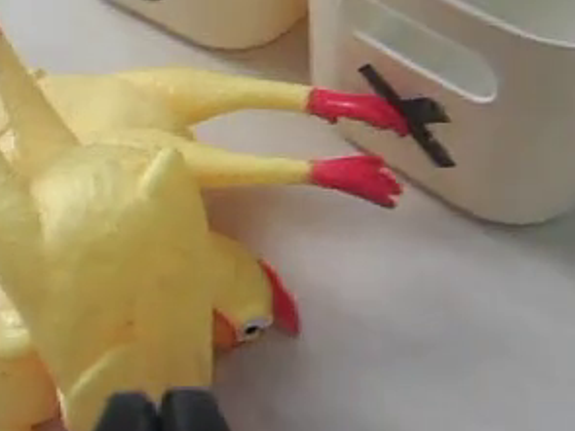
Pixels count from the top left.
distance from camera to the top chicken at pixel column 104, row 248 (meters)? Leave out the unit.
0.332
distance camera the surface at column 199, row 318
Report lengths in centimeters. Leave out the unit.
37.3
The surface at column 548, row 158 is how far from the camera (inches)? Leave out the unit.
17.3
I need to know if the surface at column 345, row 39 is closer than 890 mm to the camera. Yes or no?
Yes
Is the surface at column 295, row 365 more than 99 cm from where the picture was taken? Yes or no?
No
